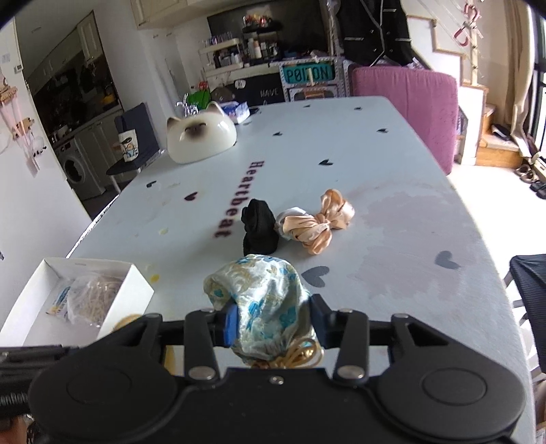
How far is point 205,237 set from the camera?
34.6 centimetres

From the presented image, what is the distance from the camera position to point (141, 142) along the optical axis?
1.71 metres

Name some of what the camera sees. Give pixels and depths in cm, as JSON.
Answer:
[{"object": "black scrunchie", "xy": [258, 227], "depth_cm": 28.0}, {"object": "white box", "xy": [82, 270], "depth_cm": 29.3}, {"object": "peach satin scrunchie", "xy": [319, 222], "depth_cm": 28.3}]

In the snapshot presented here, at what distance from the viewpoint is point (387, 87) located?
1.28m

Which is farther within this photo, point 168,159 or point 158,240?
point 168,159

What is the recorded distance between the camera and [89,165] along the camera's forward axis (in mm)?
2214

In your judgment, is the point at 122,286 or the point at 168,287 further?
the point at 168,287

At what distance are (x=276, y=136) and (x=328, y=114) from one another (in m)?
0.19

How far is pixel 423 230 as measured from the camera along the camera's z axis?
279mm

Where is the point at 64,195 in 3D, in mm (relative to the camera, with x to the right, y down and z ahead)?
(-1196, -232, 1028)

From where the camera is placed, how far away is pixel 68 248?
3.509 ft

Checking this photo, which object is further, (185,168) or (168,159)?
(168,159)

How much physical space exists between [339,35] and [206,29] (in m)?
1.22

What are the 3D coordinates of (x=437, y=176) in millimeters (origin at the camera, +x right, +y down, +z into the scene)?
(266, -103, 357)

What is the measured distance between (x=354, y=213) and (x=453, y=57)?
6.060 feet

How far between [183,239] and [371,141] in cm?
41.0

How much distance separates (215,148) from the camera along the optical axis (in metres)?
0.56

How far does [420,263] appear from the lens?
24.6cm
